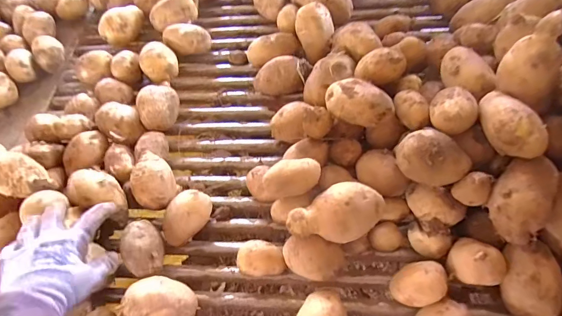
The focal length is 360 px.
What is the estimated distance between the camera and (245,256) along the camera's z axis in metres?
0.412

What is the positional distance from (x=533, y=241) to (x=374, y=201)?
15.4 cm

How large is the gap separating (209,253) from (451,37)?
0.435 metres

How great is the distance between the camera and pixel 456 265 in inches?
14.70

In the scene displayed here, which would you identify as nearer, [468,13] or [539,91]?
[539,91]

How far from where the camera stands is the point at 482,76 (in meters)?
0.418

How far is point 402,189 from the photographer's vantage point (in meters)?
0.417

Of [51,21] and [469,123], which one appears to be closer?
[469,123]

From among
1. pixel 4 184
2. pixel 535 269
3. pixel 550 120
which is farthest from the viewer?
pixel 4 184

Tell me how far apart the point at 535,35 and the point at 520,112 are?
0.083 m

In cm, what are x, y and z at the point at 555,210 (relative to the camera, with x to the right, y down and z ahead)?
(27.4, 5.2, 36.2)

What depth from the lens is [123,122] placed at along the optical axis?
51.1cm

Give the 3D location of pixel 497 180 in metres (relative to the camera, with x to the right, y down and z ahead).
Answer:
(0.225, 0.023, 0.375)

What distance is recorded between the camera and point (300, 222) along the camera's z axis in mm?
394

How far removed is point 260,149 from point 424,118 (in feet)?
0.743

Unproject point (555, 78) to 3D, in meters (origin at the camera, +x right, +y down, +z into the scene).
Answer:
(0.280, -0.082, 0.365)

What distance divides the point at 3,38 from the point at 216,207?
52.8cm

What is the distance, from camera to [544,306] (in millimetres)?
354

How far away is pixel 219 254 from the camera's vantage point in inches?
17.90

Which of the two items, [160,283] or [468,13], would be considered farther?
[468,13]

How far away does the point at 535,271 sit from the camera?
352mm

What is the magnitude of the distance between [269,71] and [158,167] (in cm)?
20.8

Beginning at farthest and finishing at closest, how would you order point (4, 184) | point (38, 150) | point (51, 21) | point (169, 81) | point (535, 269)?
point (51, 21)
point (169, 81)
point (38, 150)
point (4, 184)
point (535, 269)
